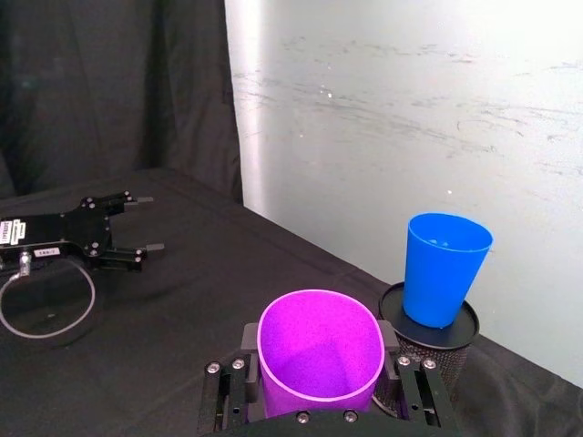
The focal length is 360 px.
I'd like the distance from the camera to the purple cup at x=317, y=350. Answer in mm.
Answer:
170 mm
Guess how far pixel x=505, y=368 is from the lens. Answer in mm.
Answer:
378 mm
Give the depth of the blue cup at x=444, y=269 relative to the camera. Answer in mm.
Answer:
265 mm
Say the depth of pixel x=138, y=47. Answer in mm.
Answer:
768 mm
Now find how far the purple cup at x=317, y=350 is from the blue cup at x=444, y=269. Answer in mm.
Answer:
140 mm
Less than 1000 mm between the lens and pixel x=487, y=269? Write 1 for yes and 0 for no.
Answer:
1
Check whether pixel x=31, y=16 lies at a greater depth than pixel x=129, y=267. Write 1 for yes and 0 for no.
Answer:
1
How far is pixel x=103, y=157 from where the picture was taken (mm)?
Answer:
811 mm
